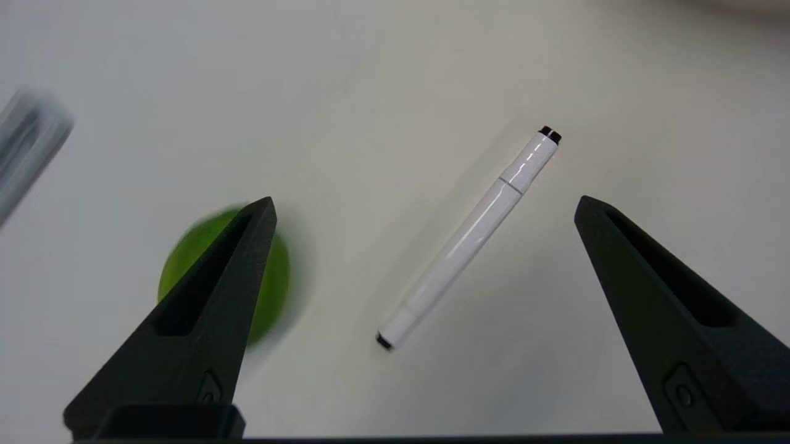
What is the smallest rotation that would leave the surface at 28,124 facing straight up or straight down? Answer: 11°
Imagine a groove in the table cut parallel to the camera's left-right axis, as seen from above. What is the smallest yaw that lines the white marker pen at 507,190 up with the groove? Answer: 53°
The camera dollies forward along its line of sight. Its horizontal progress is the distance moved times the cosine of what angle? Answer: 78°
